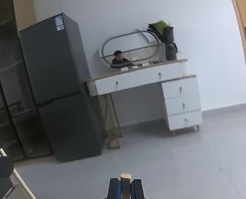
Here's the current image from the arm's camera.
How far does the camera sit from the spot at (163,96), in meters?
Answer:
about 1.72 m
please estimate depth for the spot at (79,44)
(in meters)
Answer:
about 1.95 m
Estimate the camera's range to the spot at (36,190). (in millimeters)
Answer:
about 1383 mm
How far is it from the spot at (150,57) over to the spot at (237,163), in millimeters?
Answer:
about 1396 mm
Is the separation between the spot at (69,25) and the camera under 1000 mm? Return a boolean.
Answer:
false
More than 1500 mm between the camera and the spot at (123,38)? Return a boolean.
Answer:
true
